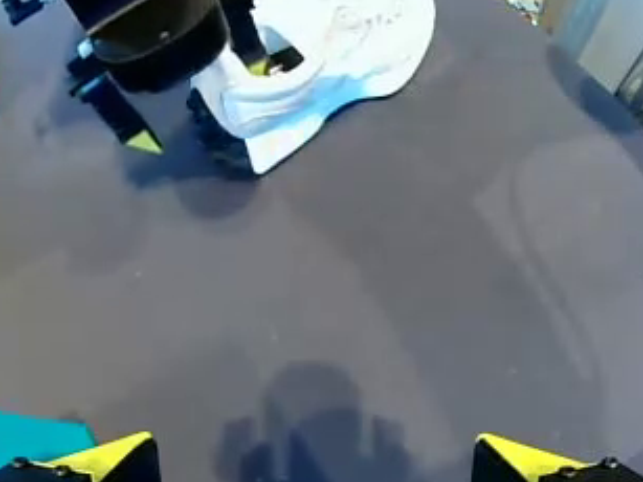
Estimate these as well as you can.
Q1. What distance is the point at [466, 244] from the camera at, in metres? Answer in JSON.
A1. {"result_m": 0.352}

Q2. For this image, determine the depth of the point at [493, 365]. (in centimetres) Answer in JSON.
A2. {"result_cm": 31.0}

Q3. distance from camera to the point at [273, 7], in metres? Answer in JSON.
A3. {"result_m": 0.335}

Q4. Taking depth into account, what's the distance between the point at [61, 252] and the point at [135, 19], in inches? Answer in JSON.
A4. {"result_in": 9.8}

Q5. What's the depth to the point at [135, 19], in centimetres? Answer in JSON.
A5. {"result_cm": 19.0}

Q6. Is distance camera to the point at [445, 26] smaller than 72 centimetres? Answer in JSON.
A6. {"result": true}

